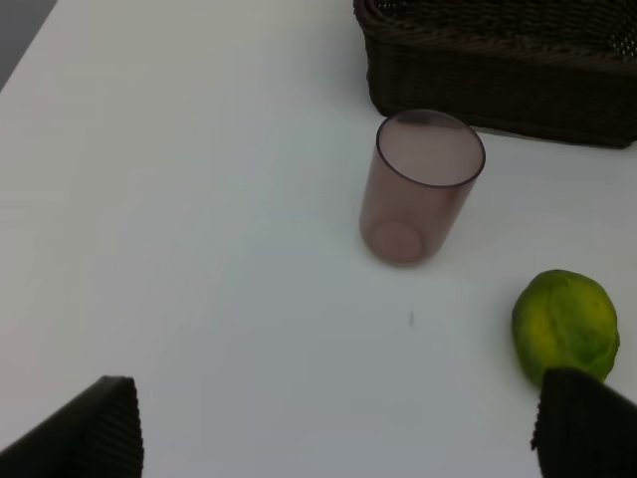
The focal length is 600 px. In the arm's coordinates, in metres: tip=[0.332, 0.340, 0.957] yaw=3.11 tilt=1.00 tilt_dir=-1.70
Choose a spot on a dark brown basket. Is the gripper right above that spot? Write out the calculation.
Dark brown basket: pixel (540, 69)
Where the gripper would land: below the image
Error right in the image ≈ 0.188 m
Error up in the image ≈ 0.320 m
Image right, in the arm's axes = (cos(yaw), sin(yaw)) = (cos(3.11), sin(3.11)) = (-1.000, 0.032)
Image up, in the arm's axes = (-sin(yaw), cos(yaw)) = (-0.032, -1.000)
Move = error right * image right + error up * image up = 0.188 * (-1.000, 0.032) + 0.320 * (-0.032, -1.000) = (-0.198, -0.314) m
Target = tip + move = (0.332, 0.340) + (-0.198, -0.314) = (0.134, 0.026) m
Distance to move = sqrt((-0.198)^2 + (-0.314)^2) = 0.371 m
Lined up (within 0.02 m)? 0.371 >= 0.02, so no
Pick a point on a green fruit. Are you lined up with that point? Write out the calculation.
Green fruit: pixel (564, 316)
Where the gripper would land: below the image
Error right in the image ≈ 0.170 m
Error up in the image ≈ 0.121 m
Image right, in the arm's axes = (cos(yaw), sin(yaw)) = (cos(3.11), sin(3.11)) = (-1.000, 0.032)
Image up, in the arm's axes = (-sin(yaw), cos(yaw)) = (-0.032, -1.000)
Move = error right * image right + error up * image up = 0.170 * (-1.000, 0.032) + 0.121 * (-0.032, -1.000) = (-0.174, -0.116) m
Target = tip + move = (0.332, 0.340) + (-0.174, -0.116) = (0.158, 0.224) m
Distance to move = sqrt((-0.174)^2 + (-0.116)^2) = 0.209 m
Lined up (within 0.02 m)? 0.209 >= 0.02, so no
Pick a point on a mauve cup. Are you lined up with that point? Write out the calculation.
Mauve cup: pixel (428, 161)
Where the gripper would land: below the image
Error right in the image ≈ 0.096 m
Error up in the image ≈ 0.228 m
Image right, in the arm's axes = (cos(yaw), sin(yaw)) = (cos(3.11), sin(3.11)) = (-1.000, 0.032)
Image up, in the arm's axes = (-sin(yaw), cos(yaw)) = (-0.032, -1.000)
Move = error right * image right + error up * image up = 0.096 * (-1.000, 0.032) + 0.228 * (-0.032, -1.000) = (-0.103, -0.225) m
Target = tip + move = (0.332, 0.340) + (-0.103, -0.225) = (0.229, 0.115) m
Distance to move = sqrt((-0.103)^2 + (-0.225)^2) = 0.247 m
Lined up (within 0.02 m)? 0.247 >= 0.02, so no
